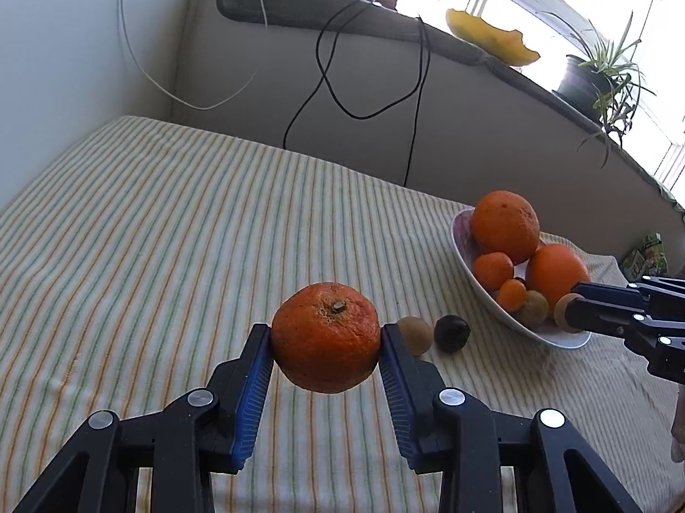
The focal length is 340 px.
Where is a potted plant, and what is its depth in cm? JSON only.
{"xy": [595, 75], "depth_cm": 44.1}
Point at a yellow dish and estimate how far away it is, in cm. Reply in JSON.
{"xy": [490, 35], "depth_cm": 42.9}
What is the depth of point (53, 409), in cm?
11.0
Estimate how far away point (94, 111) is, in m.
0.281
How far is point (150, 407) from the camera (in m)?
0.135
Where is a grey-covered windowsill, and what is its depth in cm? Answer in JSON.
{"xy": [387, 26], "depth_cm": 42.1}
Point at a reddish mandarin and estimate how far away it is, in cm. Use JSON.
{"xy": [324, 337], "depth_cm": 9.9}
